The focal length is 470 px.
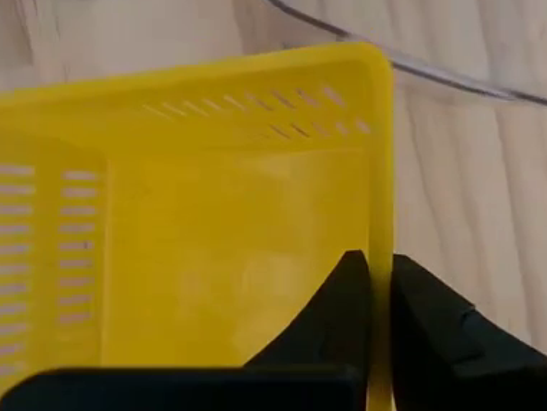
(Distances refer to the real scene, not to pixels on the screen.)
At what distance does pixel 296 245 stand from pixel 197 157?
0.158 feet

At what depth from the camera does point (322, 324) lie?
7.0 centimetres

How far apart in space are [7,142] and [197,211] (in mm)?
63

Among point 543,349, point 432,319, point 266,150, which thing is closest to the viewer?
point 432,319

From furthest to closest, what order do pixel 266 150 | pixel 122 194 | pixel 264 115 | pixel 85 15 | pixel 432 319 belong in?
pixel 85 15, pixel 122 194, pixel 266 150, pixel 264 115, pixel 432 319

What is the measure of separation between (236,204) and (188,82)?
5.5cm

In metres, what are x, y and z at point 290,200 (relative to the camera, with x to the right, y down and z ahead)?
(0.006, -0.002, 0.157)

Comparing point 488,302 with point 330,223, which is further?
point 488,302

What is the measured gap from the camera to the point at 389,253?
3.68 inches

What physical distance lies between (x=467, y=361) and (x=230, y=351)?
0.379 ft

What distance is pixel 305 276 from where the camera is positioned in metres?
0.154

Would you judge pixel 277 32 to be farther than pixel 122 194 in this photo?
Yes

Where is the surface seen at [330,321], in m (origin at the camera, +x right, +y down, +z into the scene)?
(0.009, 0.017, 0.071)

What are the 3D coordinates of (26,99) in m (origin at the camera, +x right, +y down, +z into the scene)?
(-0.069, -0.030, 0.141)

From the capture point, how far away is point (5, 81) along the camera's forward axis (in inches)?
10.45

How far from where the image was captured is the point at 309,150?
0.506ft

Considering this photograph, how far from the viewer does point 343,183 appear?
15.0 cm

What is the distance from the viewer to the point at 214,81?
0.116m

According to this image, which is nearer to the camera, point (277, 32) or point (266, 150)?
point (266, 150)

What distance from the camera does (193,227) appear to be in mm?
170

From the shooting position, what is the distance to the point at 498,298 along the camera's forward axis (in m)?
0.290

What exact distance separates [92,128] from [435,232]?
20.7cm

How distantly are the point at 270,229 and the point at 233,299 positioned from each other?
0.027 metres
